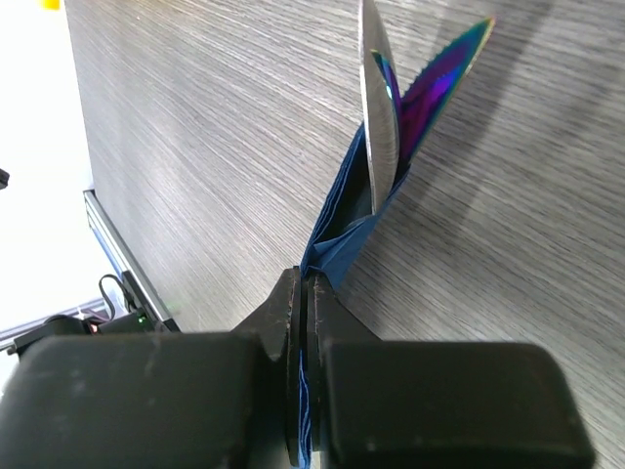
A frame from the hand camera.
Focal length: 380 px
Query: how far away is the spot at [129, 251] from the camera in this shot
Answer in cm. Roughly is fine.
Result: 56
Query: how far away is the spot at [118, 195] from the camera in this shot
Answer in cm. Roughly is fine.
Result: 51
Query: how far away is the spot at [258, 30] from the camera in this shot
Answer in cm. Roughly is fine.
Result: 20
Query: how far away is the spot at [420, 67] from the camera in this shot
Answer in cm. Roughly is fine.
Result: 14
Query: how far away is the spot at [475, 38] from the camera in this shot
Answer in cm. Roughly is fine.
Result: 12
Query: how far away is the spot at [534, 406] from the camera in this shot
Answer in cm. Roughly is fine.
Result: 3
